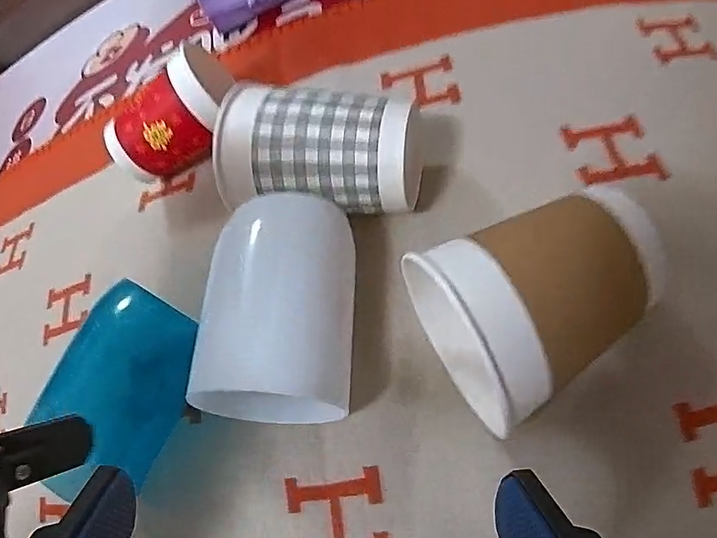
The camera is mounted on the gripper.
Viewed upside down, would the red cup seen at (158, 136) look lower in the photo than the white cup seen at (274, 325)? yes
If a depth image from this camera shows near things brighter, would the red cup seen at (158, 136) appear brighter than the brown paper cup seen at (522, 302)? no
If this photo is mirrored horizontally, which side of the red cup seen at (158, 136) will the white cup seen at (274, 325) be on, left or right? left
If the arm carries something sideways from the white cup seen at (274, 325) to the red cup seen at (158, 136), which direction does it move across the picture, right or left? left
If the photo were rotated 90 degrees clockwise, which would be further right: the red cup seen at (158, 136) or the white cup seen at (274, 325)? the red cup
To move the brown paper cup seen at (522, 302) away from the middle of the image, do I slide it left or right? right
